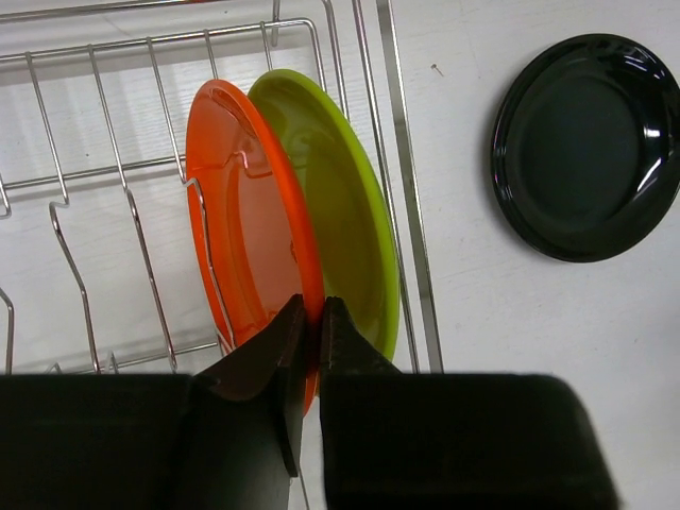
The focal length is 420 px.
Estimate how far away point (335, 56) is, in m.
0.26
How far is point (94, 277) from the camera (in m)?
0.26
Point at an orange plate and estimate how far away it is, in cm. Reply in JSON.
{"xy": [262, 243], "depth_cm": 18.7}
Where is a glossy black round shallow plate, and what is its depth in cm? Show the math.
Position in the image: (587, 170)
Edges: (585, 35), (585, 260)
Apparent span = 260 - 35 = 225 px
True span ≈ 15.0 cm
Distance from the camera = focal length * true span / apparent span = 420 * 15.0 / 225 = 28.0 cm
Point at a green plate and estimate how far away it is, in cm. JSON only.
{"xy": [332, 165], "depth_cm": 15.0}
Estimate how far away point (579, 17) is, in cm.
28.1
